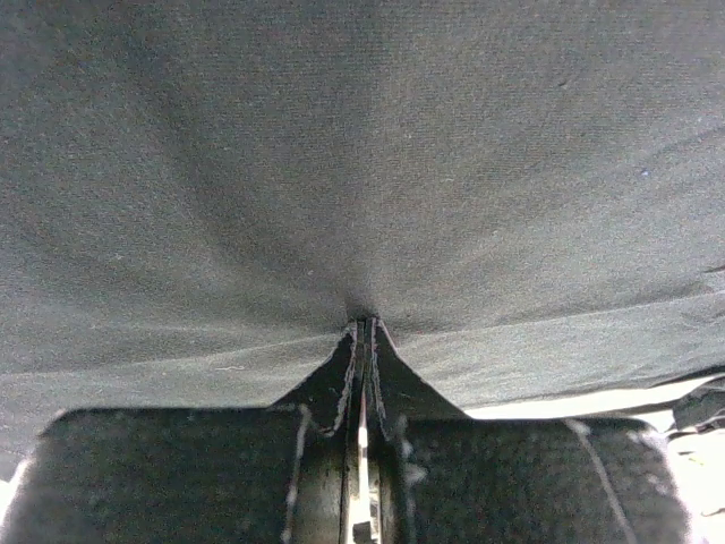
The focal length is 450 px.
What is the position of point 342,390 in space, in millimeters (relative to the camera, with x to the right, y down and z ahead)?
(-5, 23, 88)

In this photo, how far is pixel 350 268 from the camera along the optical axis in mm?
116

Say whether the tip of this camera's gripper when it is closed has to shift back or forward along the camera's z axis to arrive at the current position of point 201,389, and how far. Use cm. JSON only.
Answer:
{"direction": "forward", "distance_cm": 2.2}

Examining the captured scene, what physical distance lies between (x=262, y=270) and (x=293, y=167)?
0.035m

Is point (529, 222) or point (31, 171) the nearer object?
point (31, 171)

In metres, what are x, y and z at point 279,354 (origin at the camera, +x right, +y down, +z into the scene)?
(-0.031, 0.028, 0.155)

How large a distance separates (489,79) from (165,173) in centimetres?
6.0

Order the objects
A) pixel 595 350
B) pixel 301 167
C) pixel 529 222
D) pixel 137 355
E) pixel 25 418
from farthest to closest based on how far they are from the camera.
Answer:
pixel 595 350, pixel 25 418, pixel 137 355, pixel 529 222, pixel 301 167

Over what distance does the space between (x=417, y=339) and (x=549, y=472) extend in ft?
0.438

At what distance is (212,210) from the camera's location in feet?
0.298

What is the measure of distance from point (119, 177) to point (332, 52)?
0.147ft

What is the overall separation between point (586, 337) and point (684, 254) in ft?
0.202

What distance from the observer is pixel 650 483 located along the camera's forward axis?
31 mm

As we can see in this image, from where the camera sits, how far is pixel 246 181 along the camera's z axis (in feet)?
0.281

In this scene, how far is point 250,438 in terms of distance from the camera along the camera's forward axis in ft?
0.107

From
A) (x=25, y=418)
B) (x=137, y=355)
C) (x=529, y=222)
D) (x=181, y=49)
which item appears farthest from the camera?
(x=25, y=418)

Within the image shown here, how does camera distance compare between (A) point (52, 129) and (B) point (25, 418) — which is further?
(B) point (25, 418)

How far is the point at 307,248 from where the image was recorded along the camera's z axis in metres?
0.107

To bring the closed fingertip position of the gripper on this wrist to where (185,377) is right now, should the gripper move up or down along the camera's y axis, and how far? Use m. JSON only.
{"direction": "down", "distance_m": 0.019}

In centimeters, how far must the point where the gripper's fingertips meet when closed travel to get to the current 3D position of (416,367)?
5.0

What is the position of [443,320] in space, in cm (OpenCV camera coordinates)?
(2.6, 1.6, 15.3)

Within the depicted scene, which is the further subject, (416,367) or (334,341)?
(416,367)

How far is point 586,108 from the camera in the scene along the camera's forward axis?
8.4 centimetres

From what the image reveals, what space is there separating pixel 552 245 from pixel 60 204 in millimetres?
117

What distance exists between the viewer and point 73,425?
0.110ft

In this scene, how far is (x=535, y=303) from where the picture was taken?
6.07 inches

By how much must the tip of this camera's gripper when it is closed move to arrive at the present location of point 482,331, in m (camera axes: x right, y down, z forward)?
(0.044, 0.003, 0.019)
